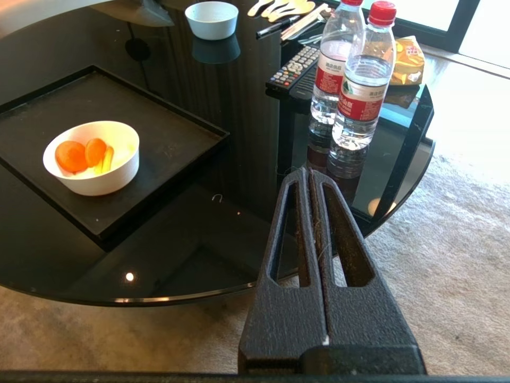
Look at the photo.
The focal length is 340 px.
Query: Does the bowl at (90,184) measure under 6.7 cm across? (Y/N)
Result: N.
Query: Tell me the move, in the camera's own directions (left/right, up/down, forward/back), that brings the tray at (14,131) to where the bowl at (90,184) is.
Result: Right by 19.1 cm, down by 9.0 cm and back by 11.6 cm.
